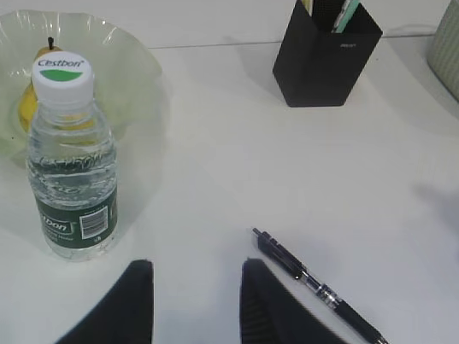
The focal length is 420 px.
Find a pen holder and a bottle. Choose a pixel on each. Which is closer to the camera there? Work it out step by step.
Pen holder: pixel (320, 63), depth ~ 45.9 cm
Bottle: pixel (72, 155), depth ~ 25.5 cm
Comparison: 25.5 < 45.9
Closer to the camera: bottle
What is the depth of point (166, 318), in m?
0.33
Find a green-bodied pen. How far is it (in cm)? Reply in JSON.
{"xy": [351, 5], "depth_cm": 47.4}
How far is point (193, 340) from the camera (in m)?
0.32
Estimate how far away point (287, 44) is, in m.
0.50
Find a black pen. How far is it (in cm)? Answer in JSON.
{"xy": [269, 247], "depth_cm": 37.2}
